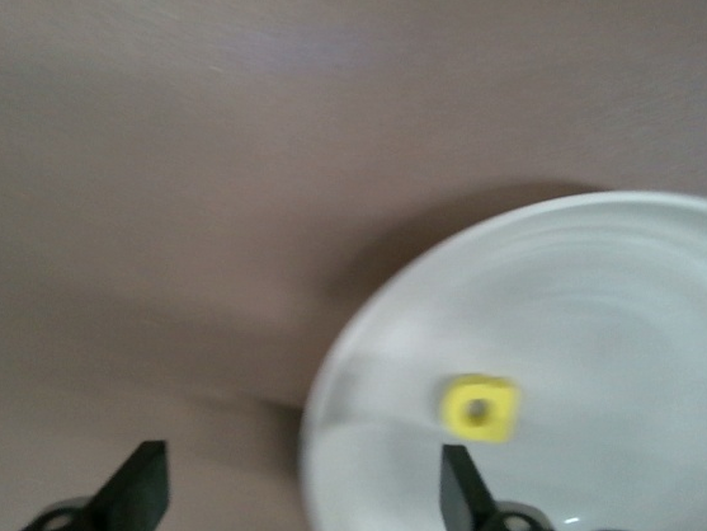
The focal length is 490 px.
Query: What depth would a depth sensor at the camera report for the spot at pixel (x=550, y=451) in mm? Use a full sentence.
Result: Measured from the camera, the spot at pixel (x=550, y=451) is 195 mm away.
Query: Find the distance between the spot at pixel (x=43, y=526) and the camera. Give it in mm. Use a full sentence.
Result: Relative to the camera, the spot at pixel (x=43, y=526) sits at a depth of 101 mm.
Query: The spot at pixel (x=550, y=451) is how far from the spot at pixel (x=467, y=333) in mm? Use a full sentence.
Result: From the spot at pixel (x=467, y=333) to the spot at pixel (x=550, y=451) it is 63 mm.
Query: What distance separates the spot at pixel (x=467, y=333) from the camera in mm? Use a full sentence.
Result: The spot at pixel (x=467, y=333) appears at a camera distance of 181 mm.
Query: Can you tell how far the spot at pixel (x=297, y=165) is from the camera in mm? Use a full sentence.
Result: The range from the camera to the spot at pixel (x=297, y=165) is 174 mm.
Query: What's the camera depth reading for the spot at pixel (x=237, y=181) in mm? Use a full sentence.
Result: From the viewpoint of this photo, the spot at pixel (x=237, y=181) is 176 mm away.
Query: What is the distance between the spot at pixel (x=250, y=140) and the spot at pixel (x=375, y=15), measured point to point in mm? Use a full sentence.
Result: The Euclidean distance from the spot at pixel (x=250, y=140) to the spot at pixel (x=375, y=15) measures 58 mm.
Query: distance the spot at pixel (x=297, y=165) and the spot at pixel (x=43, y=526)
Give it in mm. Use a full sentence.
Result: A string stretched from the spot at pixel (x=297, y=165) to the spot at pixel (x=43, y=526) would measure 126 mm.
